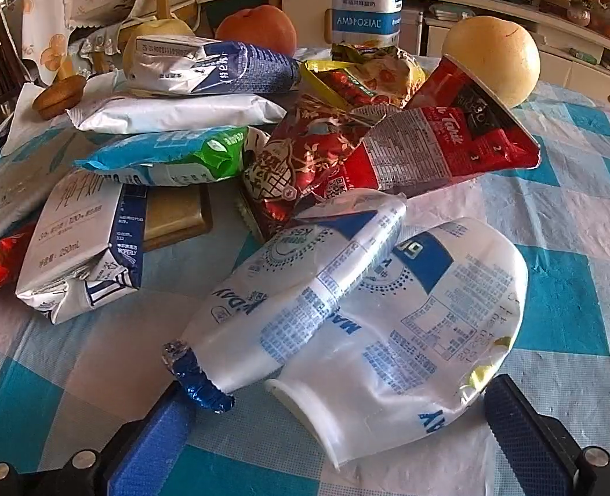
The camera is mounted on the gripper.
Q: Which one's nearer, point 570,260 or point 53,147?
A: point 570,260
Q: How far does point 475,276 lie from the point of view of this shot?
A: 10.6 cm
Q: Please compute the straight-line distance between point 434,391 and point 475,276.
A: 4.0 cm
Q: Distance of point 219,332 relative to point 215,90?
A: 14.0 cm
